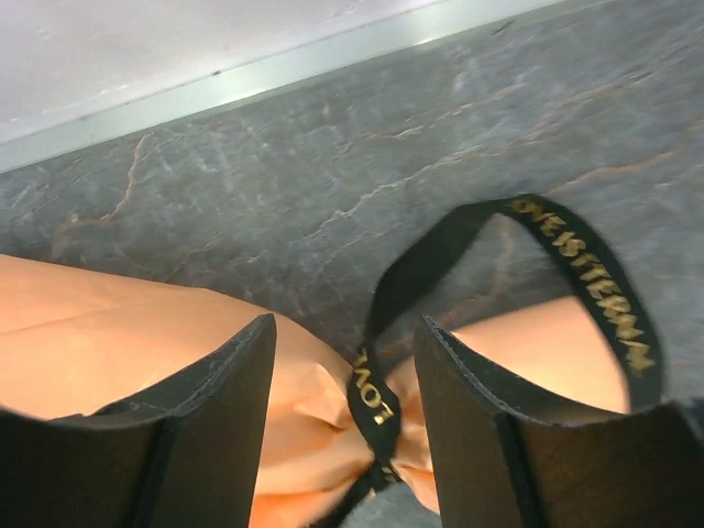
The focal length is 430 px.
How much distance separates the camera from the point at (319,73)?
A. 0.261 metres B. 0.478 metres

A.

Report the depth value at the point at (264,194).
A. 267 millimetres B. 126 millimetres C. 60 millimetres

A.

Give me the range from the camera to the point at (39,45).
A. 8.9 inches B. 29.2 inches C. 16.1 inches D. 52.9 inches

A.

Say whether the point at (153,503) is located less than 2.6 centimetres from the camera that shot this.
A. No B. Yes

A.

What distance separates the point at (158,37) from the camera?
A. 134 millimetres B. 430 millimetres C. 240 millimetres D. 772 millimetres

C.

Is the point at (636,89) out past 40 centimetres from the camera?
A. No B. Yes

A.

